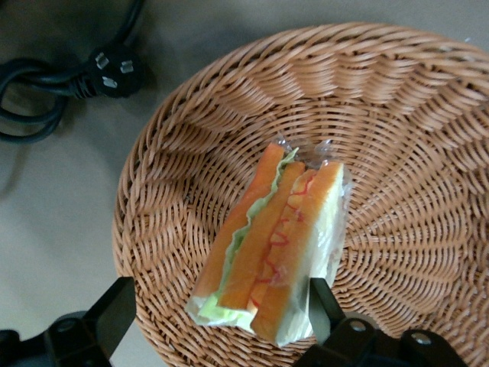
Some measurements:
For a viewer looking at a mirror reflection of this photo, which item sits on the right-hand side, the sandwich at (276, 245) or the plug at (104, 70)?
the plug
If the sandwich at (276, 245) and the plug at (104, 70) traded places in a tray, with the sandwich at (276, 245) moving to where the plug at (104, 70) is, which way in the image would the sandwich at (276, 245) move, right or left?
left
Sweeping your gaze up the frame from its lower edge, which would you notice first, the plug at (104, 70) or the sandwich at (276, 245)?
the sandwich
